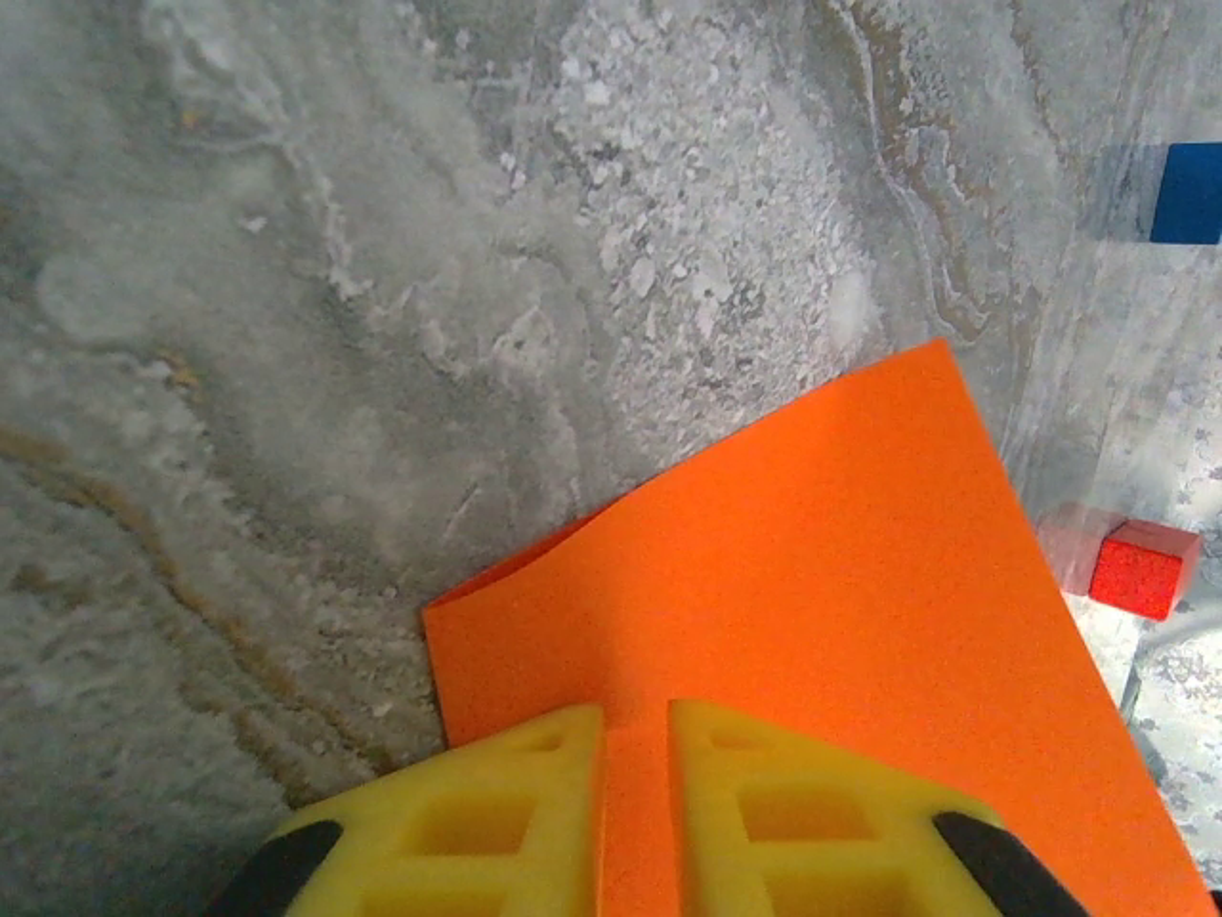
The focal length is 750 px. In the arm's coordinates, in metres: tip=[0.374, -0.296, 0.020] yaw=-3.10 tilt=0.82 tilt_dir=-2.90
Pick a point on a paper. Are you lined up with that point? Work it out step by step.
Paper: at (821, 612)
Going straight down, the gripper lands at: (631, 741)
Gap right in the image ~ 0.039 m
Gap up in the image ~ 0.003 m
Image right, in the arm's axes = (cos(yaw), sin(yaw)) = (cos(-3.10), sin(-3.10)) = (-0.999, -0.042)
Image up, in the arm's axes = (-sin(yaw), cos(yaw)) = (0.042, -0.999)
Move = gap right * image right + gap up * image up = 0.039 * (-0.999, -0.042) + 0.003 * (0.042, -0.999) = (-0.039, -0.005) m
Target = tip + move = (0.374, -0.296) + (-0.039, -0.005) = (0.335, -0.301) m
Length of the move = sqrt((-0.039)**2 + (-0.005)**2) = 0.039 m
Lined up (within 0.02 m)? 0.039 >= 0.02, so no
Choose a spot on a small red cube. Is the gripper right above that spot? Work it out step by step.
Small red cube: at (1142, 568)
Going straight down, the gripper lands at: (631, 741)
Gap right in the image ~ 0.309 m
Gap up in the image ~ -0.080 m (measured parallel to the ground, though from here the point appears above the landing spot)
Image right, in the arm's axes = (cos(yaw), sin(yaw)) = (cos(-3.10), sin(-3.10)) = (-0.999, -0.042)
Image up, in the arm's axes = (-sin(yaw), cos(yaw)) = (0.042, -0.999)
Move = gap right * image right + gap up * image up = 0.309 * (-0.999, -0.042) + (-0.080) * (0.042, -0.999) = (-0.312, 0.067) m
Target = tip + move = (0.374, -0.296) + (-0.312, 0.067) = (0.062, -0.229) m
Length of the move = sqrt((-0.312)**2 + 0.067**2) = 0.319 m
Lined up (within 0.02 m)? 0.319 >= 0.02, so no
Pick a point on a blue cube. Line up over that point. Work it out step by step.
Blue cube: at (1184, 191)
Going straight down, the gripper lands at: (631, 741)
Gap right in the image ~ 0.260 m
Gap up in the image ~ 0.071 m
Image right, in the arm's axes = (cos(yaw), sin(yaw)) = (cos(-3.10), sin(-3.10)) = (-0.999, -0.042)
Image up, in the arm's axes = (-sin(yaw), cos(yaw)) = (0.042, -0.999)
Move = gap right * image right + gap up * image up = 0.260 * (-0.999, -0.042) + 0.071 * (0.042, -0.999) = (-0.257, -0.082) m
Target = tip + move = (0.374, -0.296) + (-0.257, -0.082) = (0.117, -0.378) m
Length of the move = sqrt((-0.257)**2 + (-0.082)**2) = 0.270 m
Already lined up (within 0.02 m)? 0.270 >= 0.02, so no
